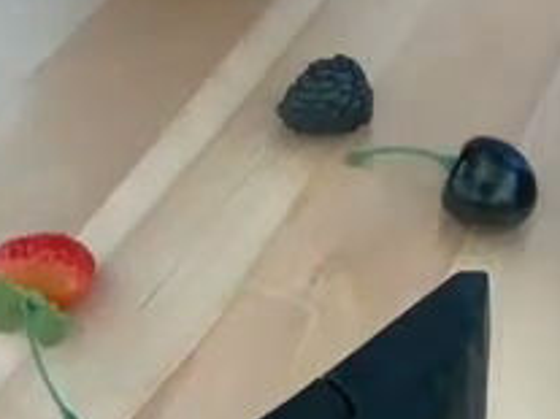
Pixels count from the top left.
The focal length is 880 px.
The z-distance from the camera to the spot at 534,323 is 22.3 centimetres.
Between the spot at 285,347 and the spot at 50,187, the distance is 8.2 centimetres.
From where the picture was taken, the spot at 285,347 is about 22.9 centimetres away.
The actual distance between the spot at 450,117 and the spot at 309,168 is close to 4.5 centimetres.
